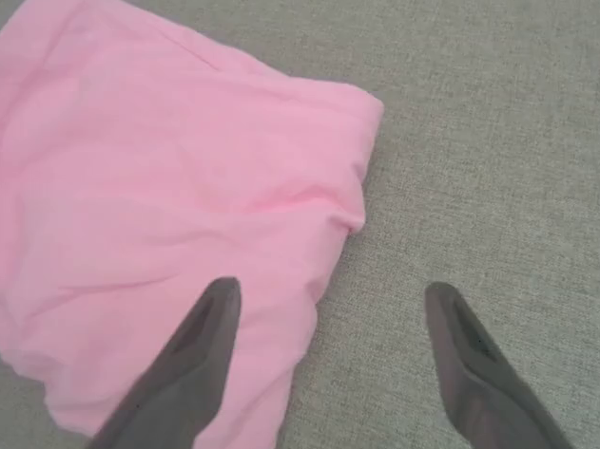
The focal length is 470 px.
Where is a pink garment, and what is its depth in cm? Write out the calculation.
Position in the image: (141, 168)
Edges: (50, 411), (200, 35)
Span in the image = sqrt((200 - 50)^2 + (411 - 35)^2) = 405 px
True span: about 15.7 cm
Depth = focal length * true span / span in the image = 470 * 15.7 / 405 = 18.2 cm
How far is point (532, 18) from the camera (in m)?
0.25
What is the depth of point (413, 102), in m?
0.23
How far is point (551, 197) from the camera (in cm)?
20.3
